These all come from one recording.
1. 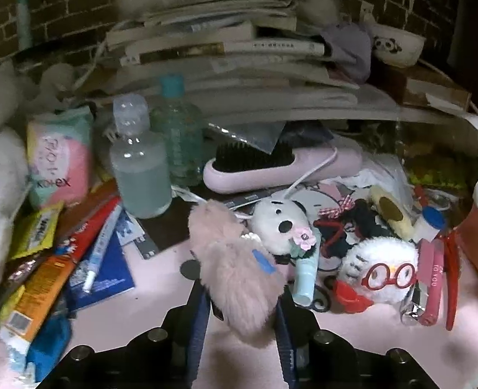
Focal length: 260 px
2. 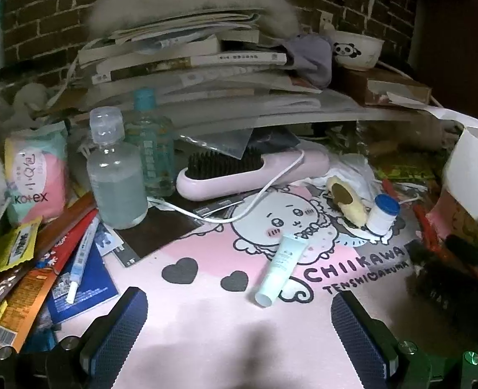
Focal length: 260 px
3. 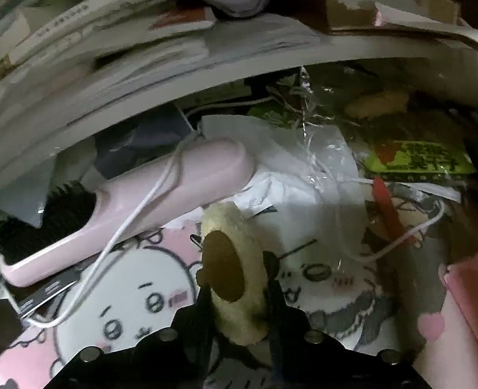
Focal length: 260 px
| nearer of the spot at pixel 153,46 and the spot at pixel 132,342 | the spot at pixel 132,342 |
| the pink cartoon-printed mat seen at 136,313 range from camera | 12.4 centimeters |
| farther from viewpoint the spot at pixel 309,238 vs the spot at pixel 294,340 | the spot at pixel 309,238 |
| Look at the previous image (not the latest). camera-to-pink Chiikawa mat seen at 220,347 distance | 14.2 centimeters |
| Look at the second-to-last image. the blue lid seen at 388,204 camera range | 23.3 centimeters |
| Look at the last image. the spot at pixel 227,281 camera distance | 10.7 centimeters |
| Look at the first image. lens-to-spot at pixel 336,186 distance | 28.9 centimeters |
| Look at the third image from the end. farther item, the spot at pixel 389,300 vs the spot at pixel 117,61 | the spot at pixel 117,61 |
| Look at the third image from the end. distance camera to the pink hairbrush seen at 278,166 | 25.7 centimeters |
